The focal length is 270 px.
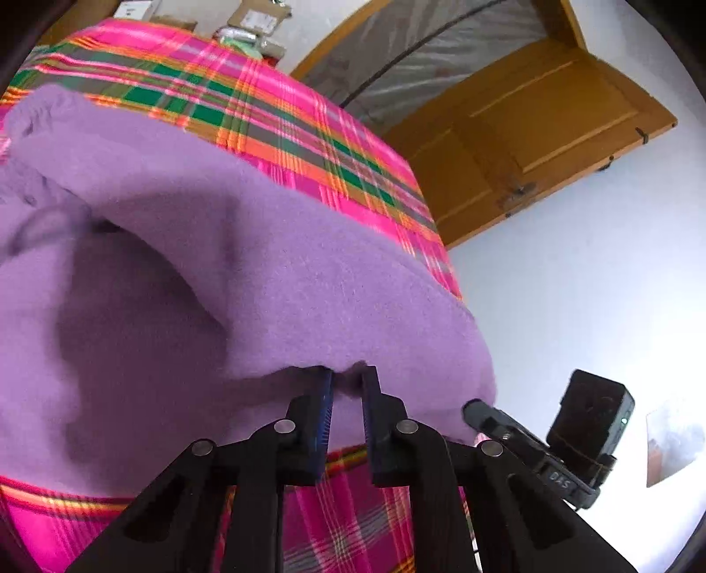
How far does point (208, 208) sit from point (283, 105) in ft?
1.020

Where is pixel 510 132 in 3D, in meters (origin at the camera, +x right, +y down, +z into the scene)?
(0.740, -0.798, 0.928)

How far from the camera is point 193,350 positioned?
11.4 centimetres

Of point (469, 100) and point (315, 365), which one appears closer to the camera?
point (315, 365)

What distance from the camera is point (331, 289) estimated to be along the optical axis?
0.425ft

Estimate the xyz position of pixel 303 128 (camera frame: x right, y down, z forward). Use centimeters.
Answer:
(-6.6, -23.7, 31.3)

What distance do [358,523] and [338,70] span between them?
5.775 feet

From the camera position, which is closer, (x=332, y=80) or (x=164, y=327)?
(x=164, y=327)

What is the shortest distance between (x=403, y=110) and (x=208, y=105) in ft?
5.585

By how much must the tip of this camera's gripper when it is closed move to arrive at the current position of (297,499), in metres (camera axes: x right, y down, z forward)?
(-0.034, 0.088, 0.005)

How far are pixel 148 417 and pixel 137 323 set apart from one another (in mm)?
46

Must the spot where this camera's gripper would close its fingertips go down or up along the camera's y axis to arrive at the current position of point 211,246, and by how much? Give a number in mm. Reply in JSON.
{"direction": "up", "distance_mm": 60}

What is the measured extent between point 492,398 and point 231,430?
0.604 ft

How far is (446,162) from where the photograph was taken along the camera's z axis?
46.75 inches

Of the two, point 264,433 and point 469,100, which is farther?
point 469,100

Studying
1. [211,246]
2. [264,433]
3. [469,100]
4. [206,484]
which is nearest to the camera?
[206,484]

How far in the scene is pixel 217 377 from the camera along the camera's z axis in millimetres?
116

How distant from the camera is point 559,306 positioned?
3.127 ft

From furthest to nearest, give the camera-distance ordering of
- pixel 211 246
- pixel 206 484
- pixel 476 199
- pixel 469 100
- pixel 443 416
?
pixel 469 100 → pixel 476 199 → pixel 443 416 → pixel 211 246 → pixel 206 484

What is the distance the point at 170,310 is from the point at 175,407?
4.8cm

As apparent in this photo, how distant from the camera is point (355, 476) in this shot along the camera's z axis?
0.172 m

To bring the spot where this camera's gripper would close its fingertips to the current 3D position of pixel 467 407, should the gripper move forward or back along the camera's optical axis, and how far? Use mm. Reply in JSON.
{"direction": "forward", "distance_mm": 38}

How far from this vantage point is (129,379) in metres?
0.094

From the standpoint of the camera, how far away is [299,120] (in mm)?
316

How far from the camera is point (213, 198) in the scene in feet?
0.349

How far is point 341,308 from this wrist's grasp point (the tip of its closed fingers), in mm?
32

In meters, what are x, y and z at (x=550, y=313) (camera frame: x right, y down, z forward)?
(0.881, 0.046, 0.981)
